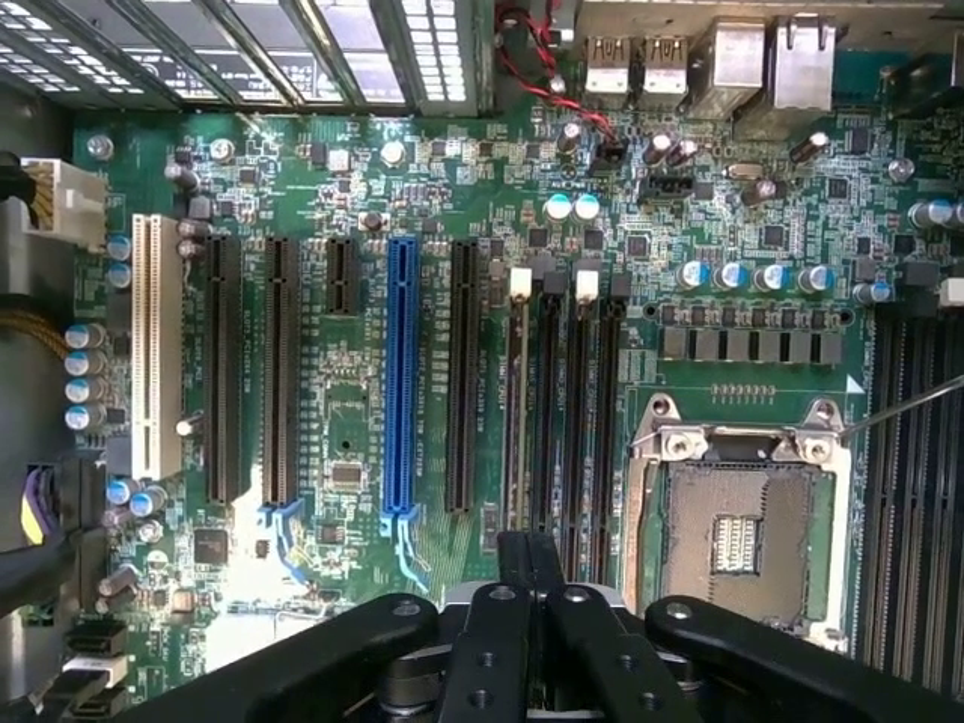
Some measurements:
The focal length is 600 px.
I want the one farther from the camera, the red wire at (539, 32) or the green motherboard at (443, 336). green motherboard
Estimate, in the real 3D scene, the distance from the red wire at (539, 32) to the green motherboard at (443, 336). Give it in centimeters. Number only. 10
